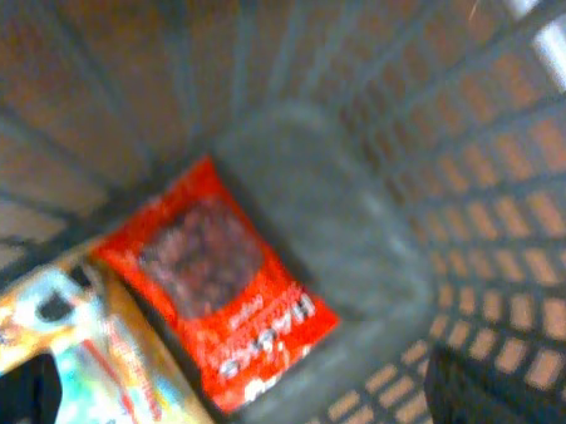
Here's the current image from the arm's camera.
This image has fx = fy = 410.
**Please estimate the fingertips' distance from the snack packet at (187,250). Give it in centimeters.**
21.3

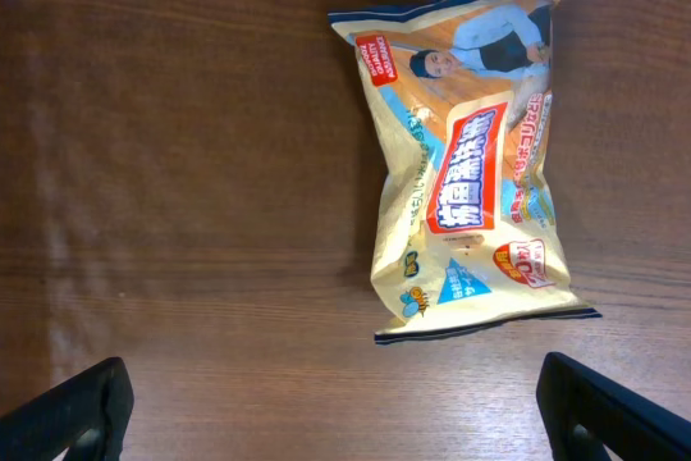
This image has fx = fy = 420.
**Please estimate the fingertips' distance from the snack packet. Give it in centimeters.**
18.0

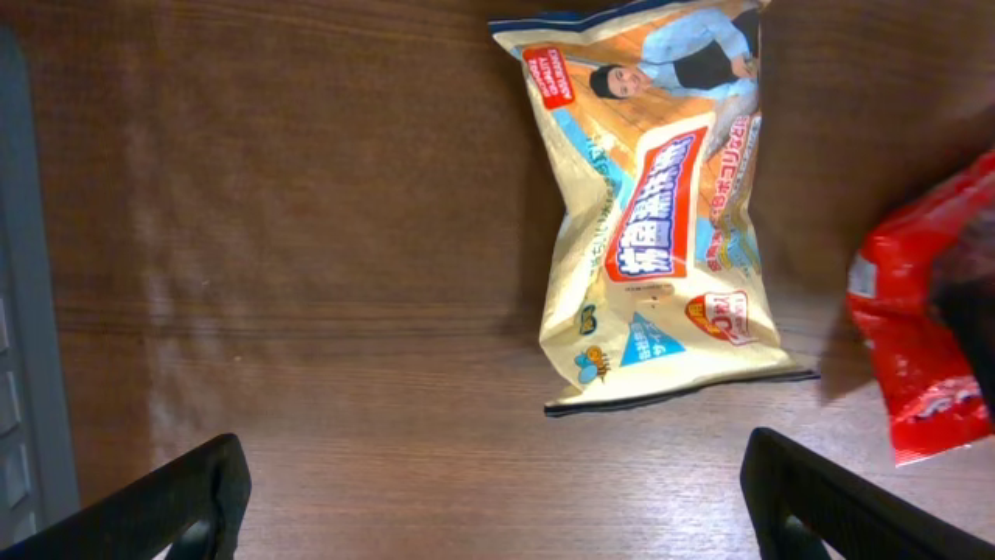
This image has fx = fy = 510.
**Please estimate the fingertips' distance from the snack packet at (641,70). Give it in centimeters.**
19.4

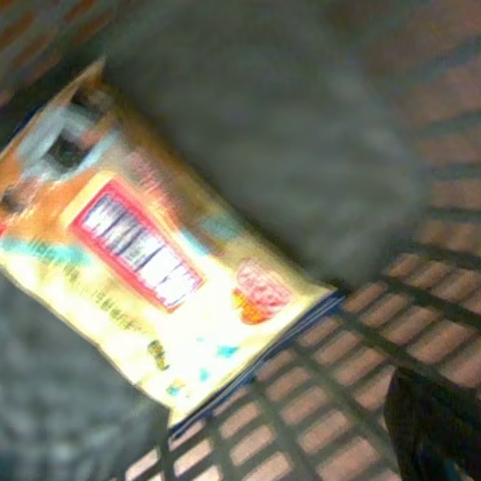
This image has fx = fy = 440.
**Please estimate the fingertips' distance from the snack packet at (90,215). Give it in centimeters.**
17.8

